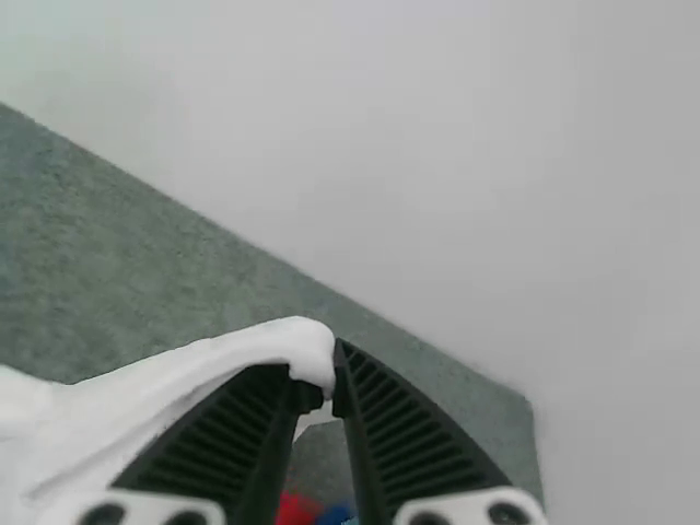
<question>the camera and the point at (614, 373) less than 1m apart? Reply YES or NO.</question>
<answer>YES</answer>
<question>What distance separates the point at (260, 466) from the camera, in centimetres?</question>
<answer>about 8.9cm</answer>
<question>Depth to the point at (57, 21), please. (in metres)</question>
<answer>about 0.415m</answer>
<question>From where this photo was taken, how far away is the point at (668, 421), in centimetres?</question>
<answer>about 50.9cm</answer>
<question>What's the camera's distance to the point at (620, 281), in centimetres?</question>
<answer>about 53.0cm</answer>
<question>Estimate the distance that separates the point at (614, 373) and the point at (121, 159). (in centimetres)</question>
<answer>about 59.8cm</answer>
